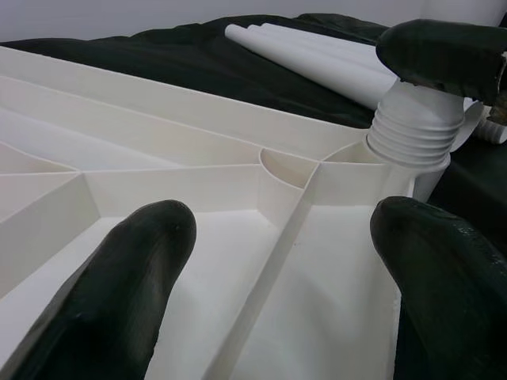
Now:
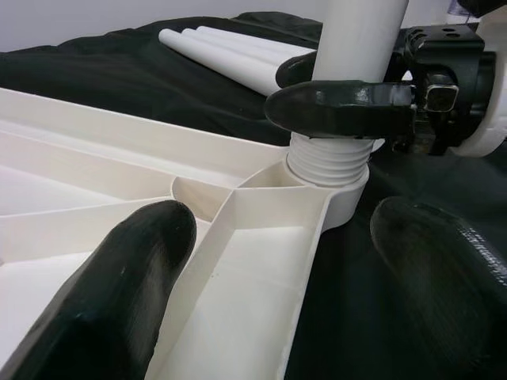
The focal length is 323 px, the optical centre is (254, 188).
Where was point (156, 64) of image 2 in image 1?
[223, 57]
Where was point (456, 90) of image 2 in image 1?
out of view
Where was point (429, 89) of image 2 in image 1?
out of view
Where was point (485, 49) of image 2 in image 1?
out of view
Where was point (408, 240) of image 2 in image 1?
on the gripper
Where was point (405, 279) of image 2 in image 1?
on the gripper
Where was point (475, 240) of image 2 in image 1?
on the gripper
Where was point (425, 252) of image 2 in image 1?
on the gripper
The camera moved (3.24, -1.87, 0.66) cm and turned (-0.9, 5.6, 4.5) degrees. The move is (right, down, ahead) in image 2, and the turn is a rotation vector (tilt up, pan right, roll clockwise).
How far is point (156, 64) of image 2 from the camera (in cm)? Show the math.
In image 1: (223, 57)
Lens distortion: small
With the camera's turn undone = (223, 57) rotated by (0.9, -5.6, -4.5) degrees = (180, 53)
Parallax in x = 180 - 156 = 24 px
Pixels from centre = 180 - 254 = -74 px
Depth = (focal length * move right - pixels from centre * move ahead) / parallax = (323 * 3.24 - (-74) * 0.66) / 24 = (1046.52 - (-48.84)) / 24 = 1095.36 / 24 = 45.6 cm
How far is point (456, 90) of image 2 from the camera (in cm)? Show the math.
In image 1: out of view, so can't triangulate
Estimated depth: about 14.0 cm
